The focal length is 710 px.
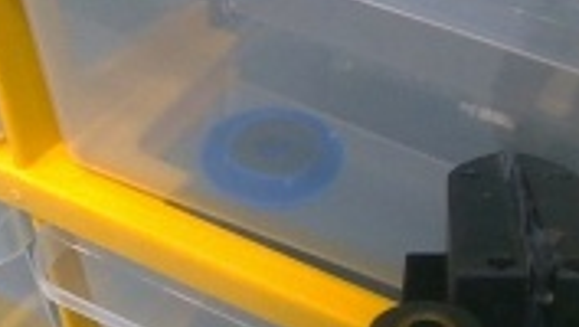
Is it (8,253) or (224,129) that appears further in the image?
(8,253)

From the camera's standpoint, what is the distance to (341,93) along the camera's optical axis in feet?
0.357

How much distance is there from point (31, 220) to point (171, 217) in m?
0.037

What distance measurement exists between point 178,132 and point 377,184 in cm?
4.9

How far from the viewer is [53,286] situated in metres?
0.167

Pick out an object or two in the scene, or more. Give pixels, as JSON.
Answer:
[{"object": "blue ring", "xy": [269, 152]}]

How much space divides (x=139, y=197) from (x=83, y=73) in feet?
0.093

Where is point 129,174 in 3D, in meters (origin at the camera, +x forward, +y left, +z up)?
(0.150, 0.030, -0.002)

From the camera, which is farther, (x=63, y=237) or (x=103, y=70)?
(x=63, y=237)

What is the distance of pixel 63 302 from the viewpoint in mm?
164

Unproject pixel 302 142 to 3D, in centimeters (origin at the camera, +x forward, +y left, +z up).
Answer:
(12.2, -0.3, 0.4)

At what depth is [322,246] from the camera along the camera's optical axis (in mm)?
135

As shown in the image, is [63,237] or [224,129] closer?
[224,129]

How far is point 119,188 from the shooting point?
15.4cm

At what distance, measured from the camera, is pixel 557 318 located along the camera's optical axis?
0.075 metres

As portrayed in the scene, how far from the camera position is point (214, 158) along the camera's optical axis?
135 millimetres

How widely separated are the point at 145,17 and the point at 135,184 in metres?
0.041

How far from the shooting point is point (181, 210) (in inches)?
5.89
